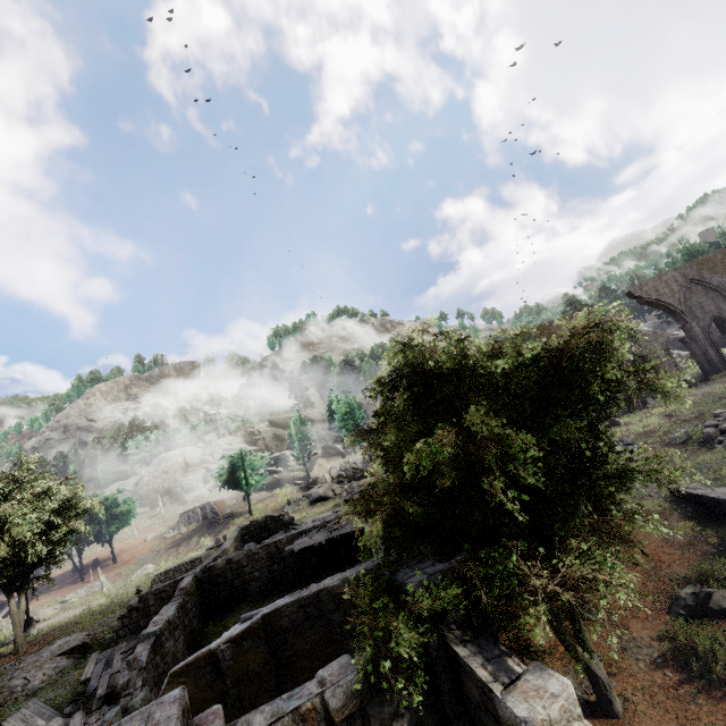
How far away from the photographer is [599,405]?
25.5 ft

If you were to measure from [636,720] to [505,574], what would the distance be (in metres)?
6.01

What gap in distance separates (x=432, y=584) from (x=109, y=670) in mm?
19128

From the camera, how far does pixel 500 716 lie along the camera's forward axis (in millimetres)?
4812

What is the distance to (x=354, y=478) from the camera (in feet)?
161

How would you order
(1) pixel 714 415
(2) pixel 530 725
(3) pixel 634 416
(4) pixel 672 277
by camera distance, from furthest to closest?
1. (4) pixel 672 277
2. (3) pixel 634 416
3. (1) pixel 714 415
4. (2) pixel 530 725

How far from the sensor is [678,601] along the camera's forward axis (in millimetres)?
10664

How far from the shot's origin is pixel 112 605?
84.0 feet

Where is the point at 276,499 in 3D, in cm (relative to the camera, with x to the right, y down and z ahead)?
(-1249, 1968, 5225)

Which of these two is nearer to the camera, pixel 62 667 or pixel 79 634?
pixel 62 667

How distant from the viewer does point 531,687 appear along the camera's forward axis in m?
4.78

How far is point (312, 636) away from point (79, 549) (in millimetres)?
52940

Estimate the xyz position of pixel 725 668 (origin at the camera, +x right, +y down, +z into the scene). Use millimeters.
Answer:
(8736, 7369, 8750)

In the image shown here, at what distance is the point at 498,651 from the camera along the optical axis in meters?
5.71

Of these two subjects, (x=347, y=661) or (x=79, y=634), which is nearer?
(x=347, y=661)

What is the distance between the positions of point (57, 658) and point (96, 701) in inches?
238

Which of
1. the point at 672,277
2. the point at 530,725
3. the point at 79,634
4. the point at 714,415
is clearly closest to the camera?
the point at 530,725

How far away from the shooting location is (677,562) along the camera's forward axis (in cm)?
1255

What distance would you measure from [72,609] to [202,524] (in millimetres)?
20281

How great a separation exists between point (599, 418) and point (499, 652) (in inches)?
218

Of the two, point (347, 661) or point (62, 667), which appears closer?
point (347, 661)

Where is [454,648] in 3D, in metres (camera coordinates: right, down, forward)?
(1.45, 4.52, 5.75)

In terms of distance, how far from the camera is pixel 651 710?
8453 millimetres
